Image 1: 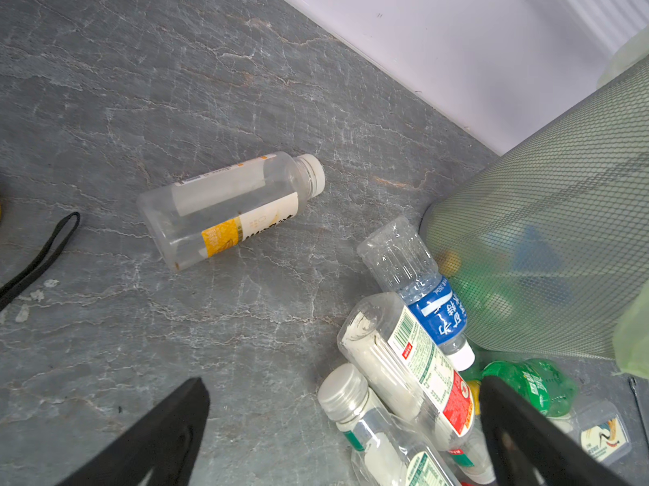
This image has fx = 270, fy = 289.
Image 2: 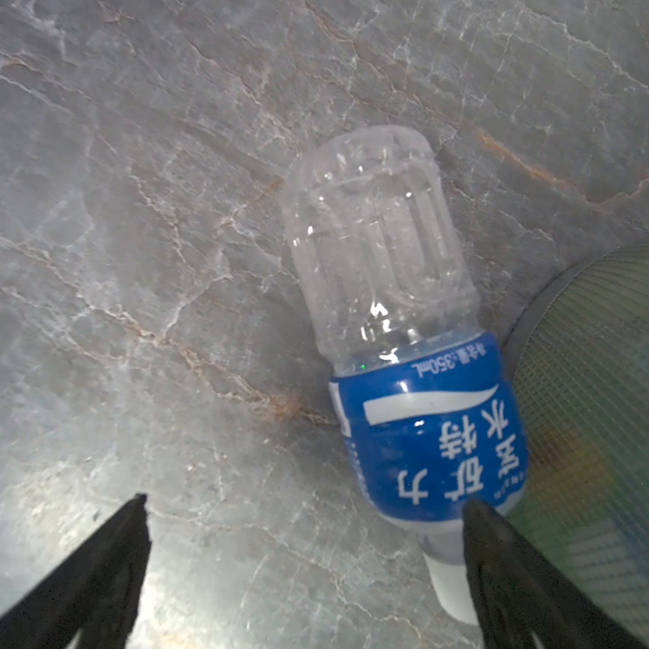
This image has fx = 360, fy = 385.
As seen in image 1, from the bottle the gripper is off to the right.
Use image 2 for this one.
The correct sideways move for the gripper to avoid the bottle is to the left.
